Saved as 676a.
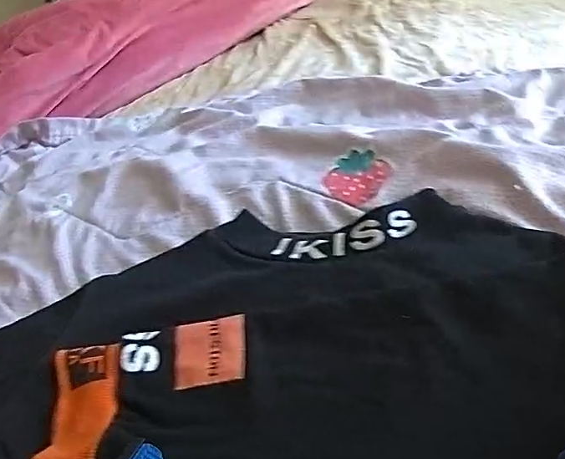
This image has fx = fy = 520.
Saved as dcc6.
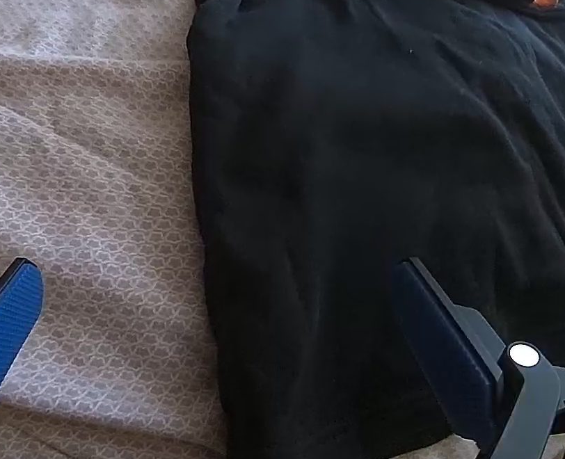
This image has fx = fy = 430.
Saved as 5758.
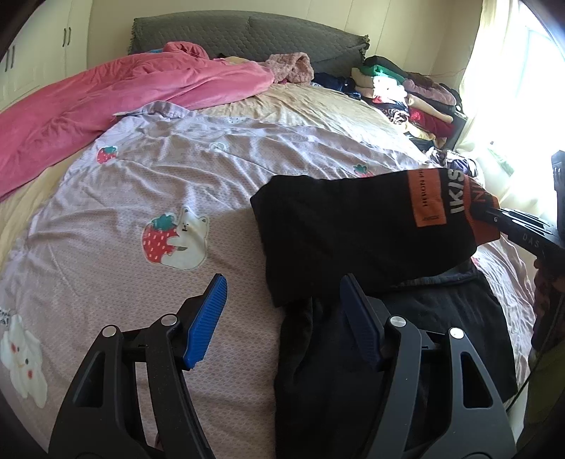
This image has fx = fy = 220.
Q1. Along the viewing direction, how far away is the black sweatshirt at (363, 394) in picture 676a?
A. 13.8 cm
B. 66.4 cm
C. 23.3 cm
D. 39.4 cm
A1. C.

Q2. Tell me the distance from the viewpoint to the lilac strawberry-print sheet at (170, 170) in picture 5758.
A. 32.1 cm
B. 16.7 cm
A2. A.

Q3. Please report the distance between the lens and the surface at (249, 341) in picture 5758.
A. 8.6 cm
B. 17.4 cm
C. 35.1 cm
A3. B.

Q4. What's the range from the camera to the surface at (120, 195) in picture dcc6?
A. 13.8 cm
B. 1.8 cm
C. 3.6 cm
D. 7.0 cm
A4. A.

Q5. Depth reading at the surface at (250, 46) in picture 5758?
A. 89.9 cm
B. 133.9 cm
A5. B.

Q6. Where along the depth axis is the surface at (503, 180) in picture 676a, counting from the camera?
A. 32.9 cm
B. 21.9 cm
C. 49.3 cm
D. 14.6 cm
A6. A.

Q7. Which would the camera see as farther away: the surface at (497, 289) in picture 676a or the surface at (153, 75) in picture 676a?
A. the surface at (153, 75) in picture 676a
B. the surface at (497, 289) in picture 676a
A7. A.

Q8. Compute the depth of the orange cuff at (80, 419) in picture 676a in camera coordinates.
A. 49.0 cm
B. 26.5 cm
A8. B.

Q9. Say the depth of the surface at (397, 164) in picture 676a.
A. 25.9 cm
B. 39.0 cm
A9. B.

